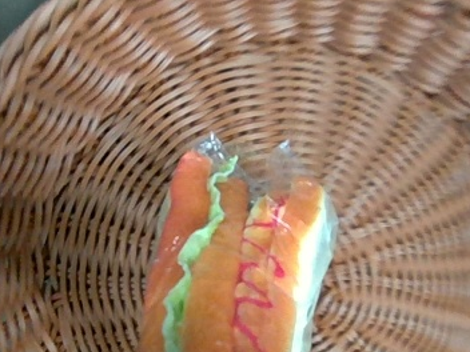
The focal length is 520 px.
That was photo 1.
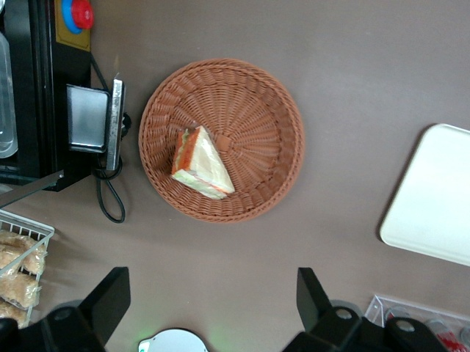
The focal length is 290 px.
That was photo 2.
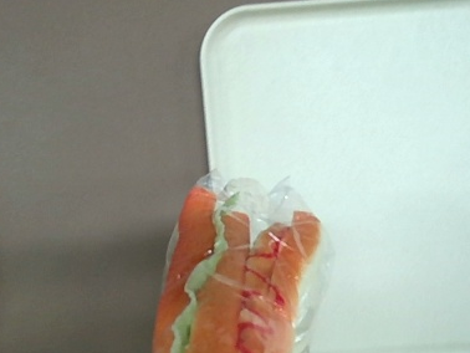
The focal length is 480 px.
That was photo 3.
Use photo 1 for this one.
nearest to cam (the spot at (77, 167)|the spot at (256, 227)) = The spot at (256, 227).
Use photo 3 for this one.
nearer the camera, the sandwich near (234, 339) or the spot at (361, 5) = The sandwich near (234, 339).
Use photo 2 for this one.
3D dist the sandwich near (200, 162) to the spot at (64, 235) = 15 in.
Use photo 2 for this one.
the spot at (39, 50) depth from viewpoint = 16 in.
